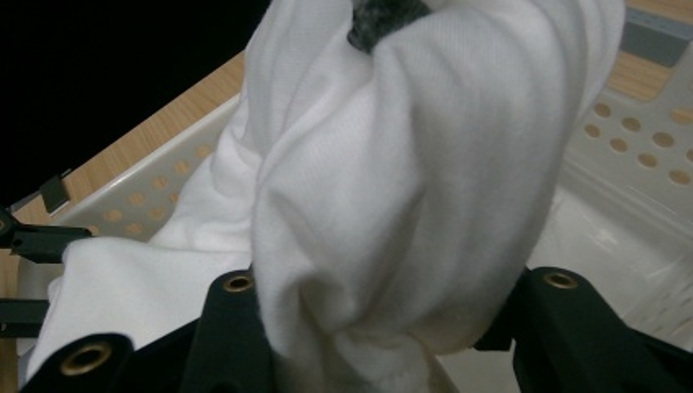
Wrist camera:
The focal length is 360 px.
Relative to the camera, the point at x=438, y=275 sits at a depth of 6.2 cm.
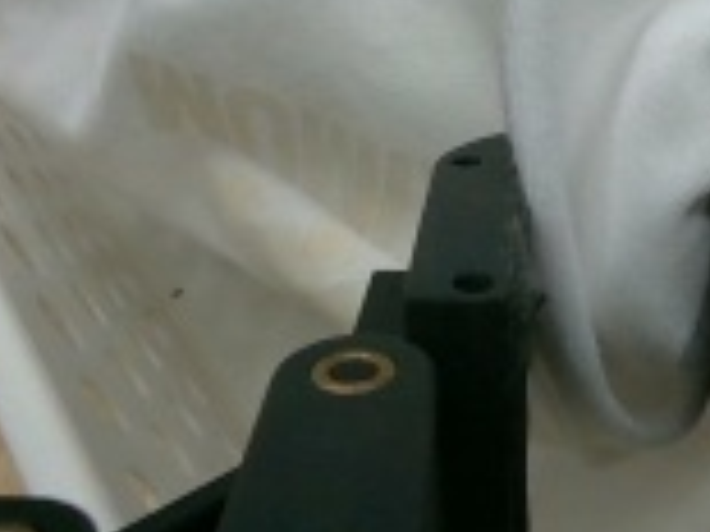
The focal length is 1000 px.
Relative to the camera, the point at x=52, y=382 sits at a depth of 11.6 cm.
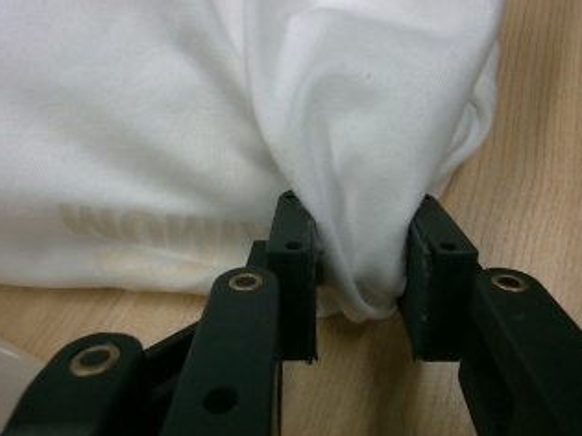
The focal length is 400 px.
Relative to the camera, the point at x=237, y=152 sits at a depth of 9.6 cm.
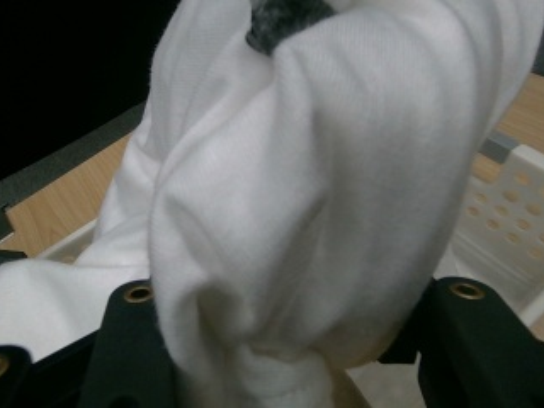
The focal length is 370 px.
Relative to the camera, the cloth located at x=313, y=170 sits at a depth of 5.3 cm.
